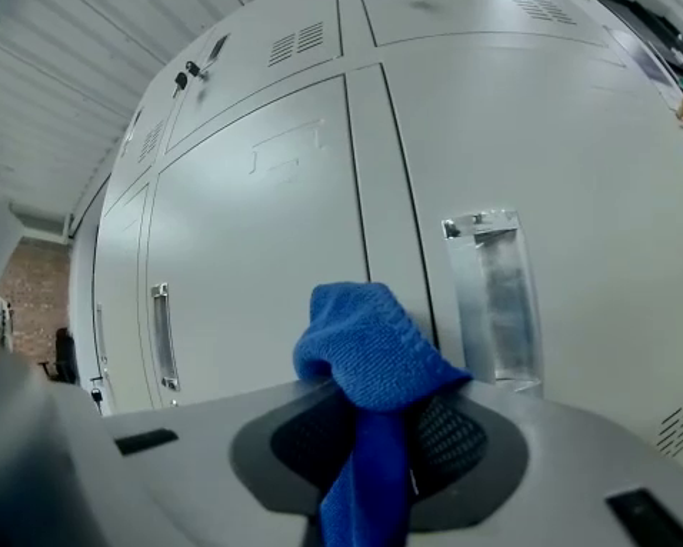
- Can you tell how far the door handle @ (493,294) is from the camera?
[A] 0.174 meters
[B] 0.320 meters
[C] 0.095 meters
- [C] 0.095 meters
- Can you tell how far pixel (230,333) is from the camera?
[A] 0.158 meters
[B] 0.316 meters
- [A] 0.158 meters
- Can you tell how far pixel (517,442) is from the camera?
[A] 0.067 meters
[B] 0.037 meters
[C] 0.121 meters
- [B] 0.037 meters
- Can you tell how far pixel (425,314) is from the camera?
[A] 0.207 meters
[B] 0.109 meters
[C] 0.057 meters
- [B] 0.109 meters
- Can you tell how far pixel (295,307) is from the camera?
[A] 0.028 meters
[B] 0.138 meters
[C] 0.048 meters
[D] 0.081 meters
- [B] 0.138 meters
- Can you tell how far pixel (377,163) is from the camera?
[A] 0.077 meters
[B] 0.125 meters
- [B] 0.125 meters
